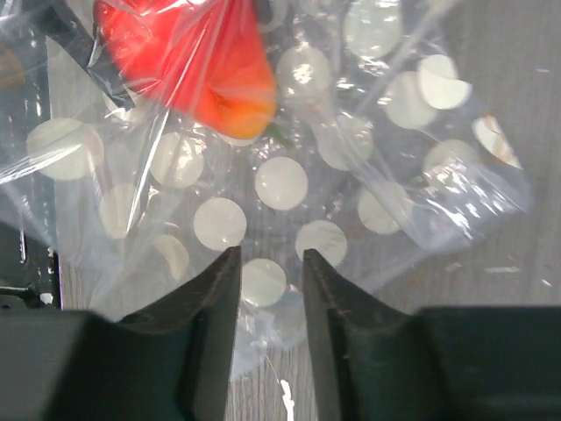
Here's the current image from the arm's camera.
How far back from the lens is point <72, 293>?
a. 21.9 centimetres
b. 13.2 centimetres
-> a
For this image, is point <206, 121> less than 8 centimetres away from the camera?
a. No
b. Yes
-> a
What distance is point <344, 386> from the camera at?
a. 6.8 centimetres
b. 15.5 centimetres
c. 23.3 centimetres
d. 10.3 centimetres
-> a
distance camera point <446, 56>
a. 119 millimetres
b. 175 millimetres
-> b
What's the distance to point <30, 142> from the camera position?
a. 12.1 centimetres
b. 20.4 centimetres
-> b
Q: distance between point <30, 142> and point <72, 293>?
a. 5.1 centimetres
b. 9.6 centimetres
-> b
